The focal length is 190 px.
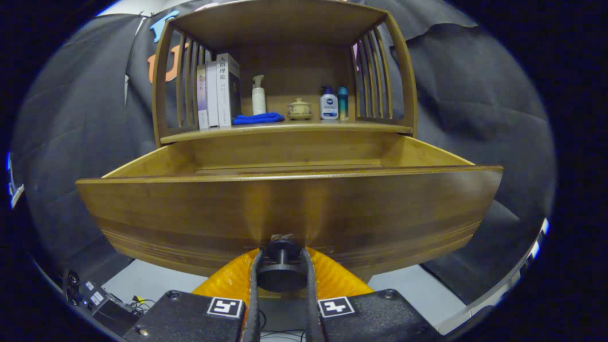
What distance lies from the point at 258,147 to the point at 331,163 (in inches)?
6.81

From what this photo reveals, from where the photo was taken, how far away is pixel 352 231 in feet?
0.45

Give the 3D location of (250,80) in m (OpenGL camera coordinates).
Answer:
(-0.186, 0.385, -0.578)

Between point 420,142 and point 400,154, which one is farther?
point 400,154

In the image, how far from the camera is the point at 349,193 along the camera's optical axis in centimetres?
12.3

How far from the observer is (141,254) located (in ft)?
0.44

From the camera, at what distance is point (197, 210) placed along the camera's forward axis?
0.12 metres

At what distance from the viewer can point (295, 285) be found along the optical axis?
97mm

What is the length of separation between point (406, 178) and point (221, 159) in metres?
0.40

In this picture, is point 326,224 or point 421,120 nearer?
point 326,224

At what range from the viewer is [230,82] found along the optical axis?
18.08 inches

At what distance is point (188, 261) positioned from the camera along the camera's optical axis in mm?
140

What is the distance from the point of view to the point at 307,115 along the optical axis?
57.7 cm

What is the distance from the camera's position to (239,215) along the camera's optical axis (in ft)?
0.41

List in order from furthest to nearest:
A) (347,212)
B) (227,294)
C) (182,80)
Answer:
(182,80)
(347,212)
(227,294)

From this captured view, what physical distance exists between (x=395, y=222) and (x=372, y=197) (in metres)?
0.04

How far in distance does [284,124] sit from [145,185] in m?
0.28

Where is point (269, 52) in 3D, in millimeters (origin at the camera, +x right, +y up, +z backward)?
(-112, 515, -546)

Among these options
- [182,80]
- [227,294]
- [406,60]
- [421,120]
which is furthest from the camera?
[421,120]

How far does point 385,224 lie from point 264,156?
32.8 centimetres

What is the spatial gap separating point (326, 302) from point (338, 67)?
0.75 m

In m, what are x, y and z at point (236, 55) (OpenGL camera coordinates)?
(-0.242, 0.510, -0.533)

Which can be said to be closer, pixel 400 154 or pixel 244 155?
pixel 400 154
